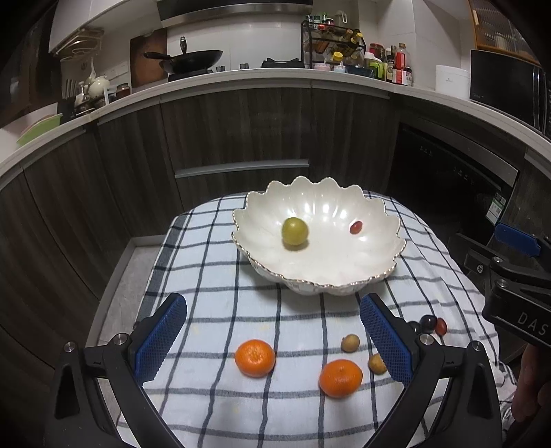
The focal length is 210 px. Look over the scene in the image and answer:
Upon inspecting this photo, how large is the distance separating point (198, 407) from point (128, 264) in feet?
3.581

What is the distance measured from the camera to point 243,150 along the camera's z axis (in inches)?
31.65

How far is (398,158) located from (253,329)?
90.5 cm

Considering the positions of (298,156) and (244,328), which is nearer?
(244,328)

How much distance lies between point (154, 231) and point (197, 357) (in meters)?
0.976

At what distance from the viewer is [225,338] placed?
24.5cm

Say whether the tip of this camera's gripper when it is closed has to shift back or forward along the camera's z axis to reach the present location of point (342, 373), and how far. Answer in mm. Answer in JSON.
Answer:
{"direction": "forward", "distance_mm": 44}

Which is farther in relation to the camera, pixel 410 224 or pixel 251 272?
pixel 410 224

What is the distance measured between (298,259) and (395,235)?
171 mm

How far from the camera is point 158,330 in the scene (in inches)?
2.92

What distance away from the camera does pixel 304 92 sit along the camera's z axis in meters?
0.667

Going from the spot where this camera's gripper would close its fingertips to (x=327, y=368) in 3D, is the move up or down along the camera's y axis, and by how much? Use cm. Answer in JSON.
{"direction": "down", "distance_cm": 10.8}

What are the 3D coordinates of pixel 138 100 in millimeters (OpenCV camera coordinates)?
(-523, -524, 577)

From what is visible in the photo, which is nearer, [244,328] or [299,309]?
[244,328]

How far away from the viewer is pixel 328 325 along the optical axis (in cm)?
25.9

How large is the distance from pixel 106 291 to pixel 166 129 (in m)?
0.784

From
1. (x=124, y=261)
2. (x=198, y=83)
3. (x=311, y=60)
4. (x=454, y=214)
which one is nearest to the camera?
(x=454, y=214)

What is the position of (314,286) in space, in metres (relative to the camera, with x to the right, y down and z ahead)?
(0.047, 0.059, 0.234)

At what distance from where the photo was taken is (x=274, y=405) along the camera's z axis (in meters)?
0.176

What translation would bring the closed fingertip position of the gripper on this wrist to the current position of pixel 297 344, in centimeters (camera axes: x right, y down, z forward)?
(3.1, 10.3, 11.0)

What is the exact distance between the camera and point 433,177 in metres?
0.581

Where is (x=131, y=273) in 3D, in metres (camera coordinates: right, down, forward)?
(-0.759, 0.206, 0.934)

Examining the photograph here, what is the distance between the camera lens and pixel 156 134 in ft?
2.312

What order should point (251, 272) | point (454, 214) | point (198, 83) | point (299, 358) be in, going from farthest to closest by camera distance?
point (198, 83), point (454, 214), point (251, 272), point (299, 358)

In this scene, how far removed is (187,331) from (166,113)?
79.0cm

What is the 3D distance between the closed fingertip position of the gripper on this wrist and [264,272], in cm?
13.3

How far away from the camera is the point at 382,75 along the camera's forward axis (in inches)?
28.78
